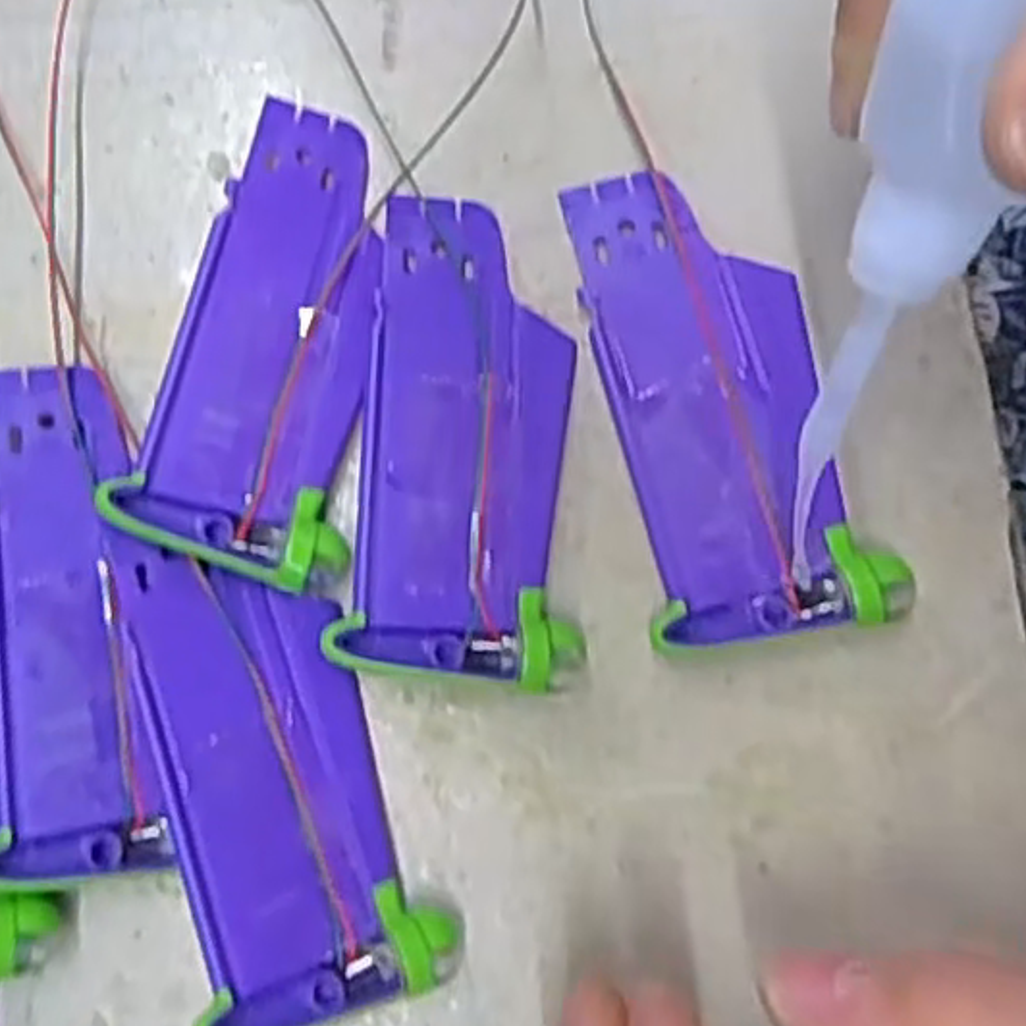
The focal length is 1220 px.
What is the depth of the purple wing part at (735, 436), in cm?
22.3
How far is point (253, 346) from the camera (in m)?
0.220
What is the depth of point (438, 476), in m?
0.219
